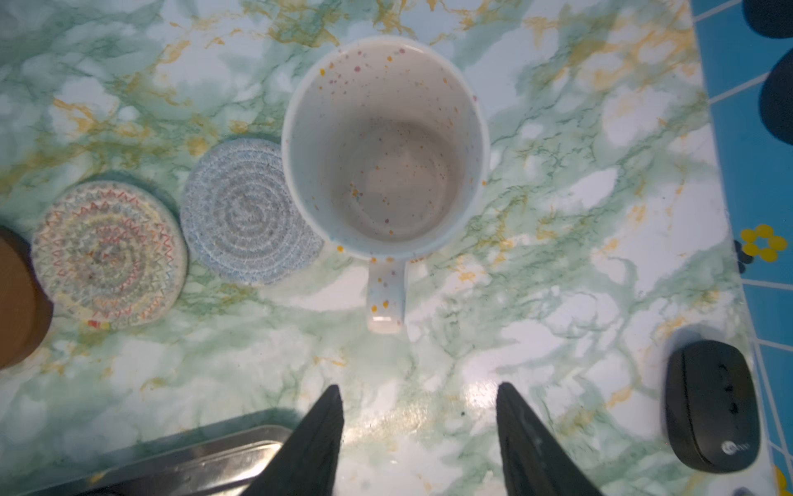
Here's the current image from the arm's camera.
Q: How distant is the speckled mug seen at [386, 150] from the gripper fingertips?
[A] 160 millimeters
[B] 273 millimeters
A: [A]
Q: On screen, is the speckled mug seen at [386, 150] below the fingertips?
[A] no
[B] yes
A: [A]
